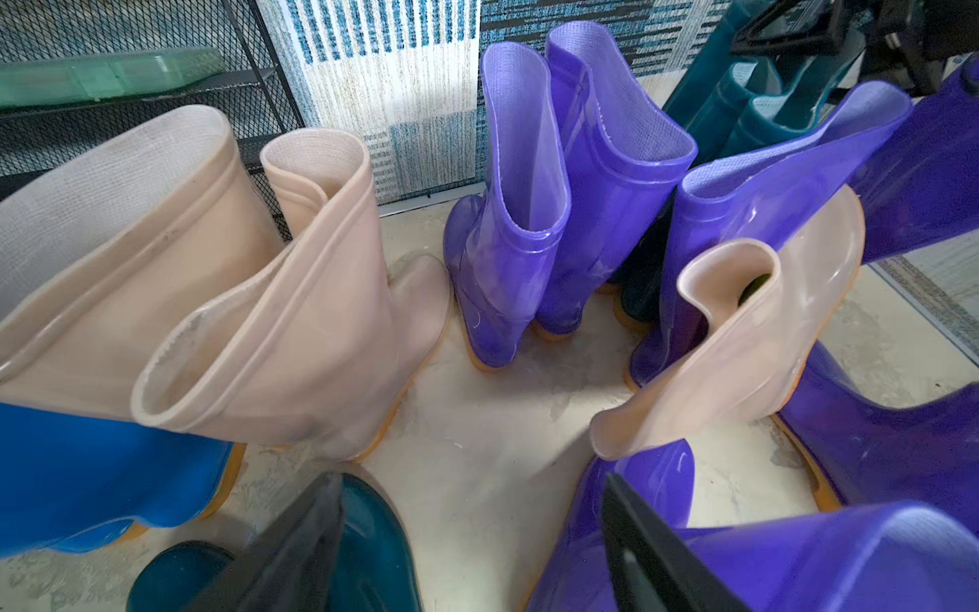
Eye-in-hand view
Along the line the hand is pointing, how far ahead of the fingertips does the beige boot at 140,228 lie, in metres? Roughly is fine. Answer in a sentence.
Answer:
In the pointing direction, the distance still to close between the jaws and the beige boot at 140,228 is 0.09m.
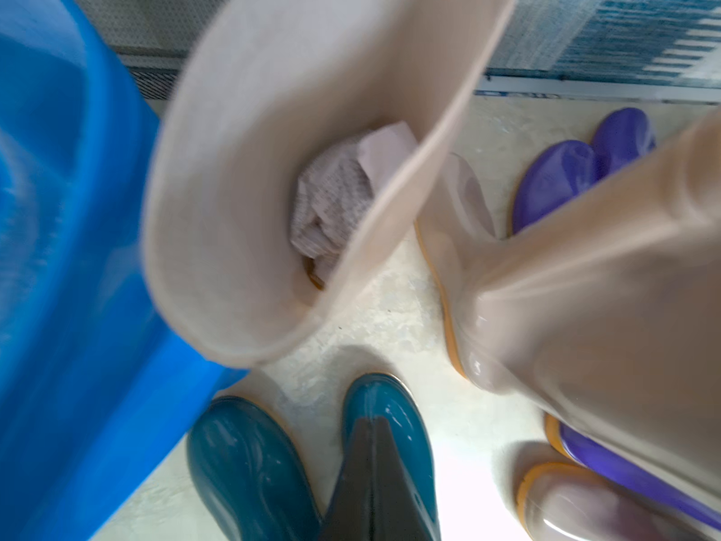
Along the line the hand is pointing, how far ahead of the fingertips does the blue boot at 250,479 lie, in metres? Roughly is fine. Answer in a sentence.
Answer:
In the pointing direction, the distance still to close between the jaws and the blue boot at 250,479 is 0.09m.
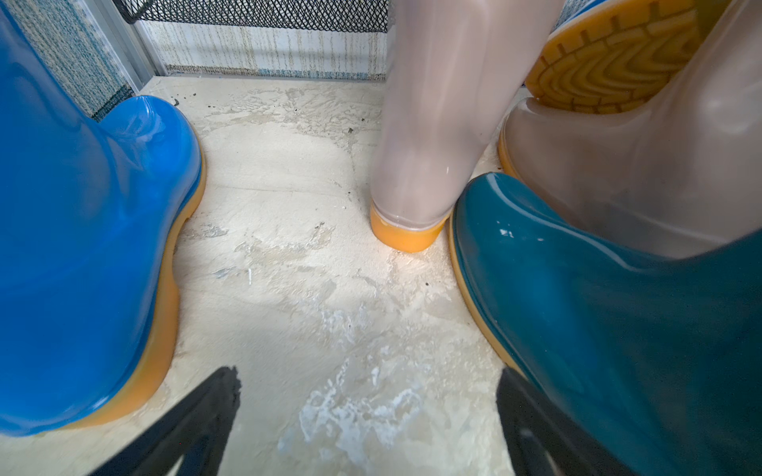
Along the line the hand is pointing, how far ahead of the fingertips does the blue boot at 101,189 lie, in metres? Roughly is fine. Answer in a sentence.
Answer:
In the pointing direction, the distance still to close between the jaws and the blue boot at 101,189 is 0.07m.
